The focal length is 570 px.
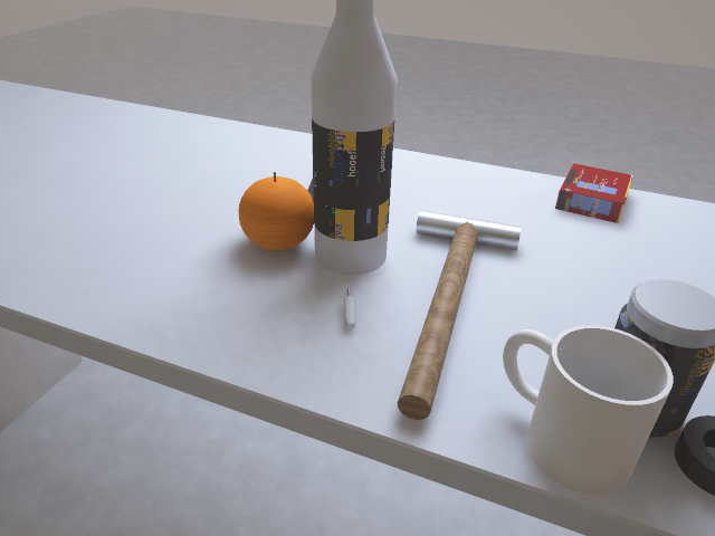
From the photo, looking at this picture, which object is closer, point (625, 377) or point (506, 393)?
point (625, 377)

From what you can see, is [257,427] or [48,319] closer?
[48,319]

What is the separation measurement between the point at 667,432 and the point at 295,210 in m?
0.368

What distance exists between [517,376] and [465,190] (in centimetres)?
36.7

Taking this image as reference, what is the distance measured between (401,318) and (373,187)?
12.4 cm

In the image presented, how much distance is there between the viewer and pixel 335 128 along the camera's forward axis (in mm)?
494

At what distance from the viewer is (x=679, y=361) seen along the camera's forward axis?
0.368m

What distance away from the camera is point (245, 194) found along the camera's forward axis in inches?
22.95

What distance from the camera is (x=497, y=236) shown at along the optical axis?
60.9 cm

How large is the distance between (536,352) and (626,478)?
13.2 centimetres

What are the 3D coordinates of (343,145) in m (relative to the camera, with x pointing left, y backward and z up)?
(0.012, -0.500, 0.107)

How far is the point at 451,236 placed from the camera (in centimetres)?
62.6

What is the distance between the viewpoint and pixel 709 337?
1.183ft

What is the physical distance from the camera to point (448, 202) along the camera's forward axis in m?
0.711

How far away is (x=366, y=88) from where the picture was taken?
1.552ft

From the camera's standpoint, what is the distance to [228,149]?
2.743 ft

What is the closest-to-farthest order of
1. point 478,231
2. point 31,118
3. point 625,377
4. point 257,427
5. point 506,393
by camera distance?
point 625,377 < point 506,393 < point 478,231 < point 31,118 < point 257,427

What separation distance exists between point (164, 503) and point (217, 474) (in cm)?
12.1

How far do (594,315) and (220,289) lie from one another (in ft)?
1.157

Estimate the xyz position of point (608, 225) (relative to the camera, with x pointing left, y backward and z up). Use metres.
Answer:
(-0.293, -0.673, 0.051)

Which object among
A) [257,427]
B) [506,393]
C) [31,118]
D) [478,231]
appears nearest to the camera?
[506,393]

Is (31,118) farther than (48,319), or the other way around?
(31,118)

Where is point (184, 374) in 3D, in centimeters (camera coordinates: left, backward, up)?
(14.0, -46.3, -8.7)
